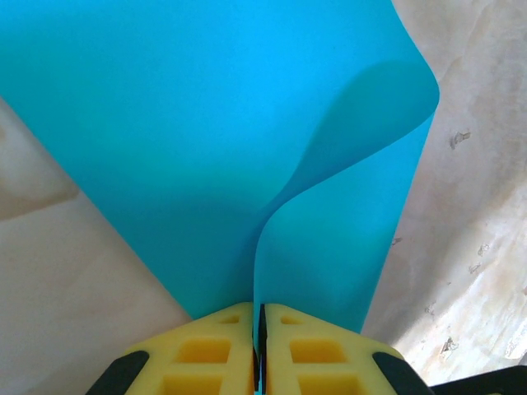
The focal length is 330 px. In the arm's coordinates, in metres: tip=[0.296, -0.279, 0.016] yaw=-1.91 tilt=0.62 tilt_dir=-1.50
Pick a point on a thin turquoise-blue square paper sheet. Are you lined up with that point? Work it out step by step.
Thin turquoise-blue square paper sheet: pixel (206, 123)
Going straight down, the gripper lands at: (257, 315)
Error right in the picture ≈ -0.015 m
Error up in the picture ≈ 0.055 m
Picture right, in the arm's axes = (cos(yaw), sin(yaw)) = (cos(-1.91), sin(-1.91)) = (-0.333, -0.943)
Picture up, in the arm's axes = (-sin(yaw), cos(yaw)) = (0.943, -0.333)
Move = error right * picture right + error up * picture up = -0.015 * (-0.333, -0.943) + 0.055 * (0.943, -0.333) = (0.057, -0.004) m
Target = tip + move = (0.296, -0.279) + (0.057, -0.004) = (0.353, -0.283) m
Distance to move = sqrt(0.057^2 + (-0.004)^2) = 0.057 m
Lined up (within 0.02 m)? 0.057 >= 0.02, so no
